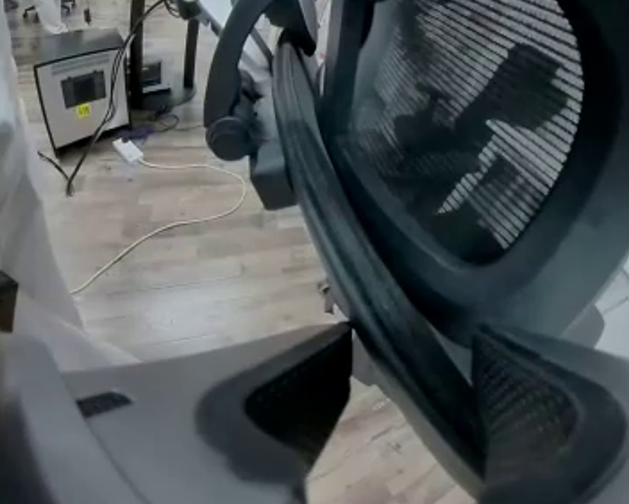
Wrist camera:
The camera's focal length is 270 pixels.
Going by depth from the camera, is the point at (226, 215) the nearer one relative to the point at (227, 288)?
no
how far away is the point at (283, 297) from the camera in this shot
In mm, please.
1073 mm
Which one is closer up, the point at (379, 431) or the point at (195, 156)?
the point at (379, 431)
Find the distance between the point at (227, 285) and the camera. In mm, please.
1050 mm
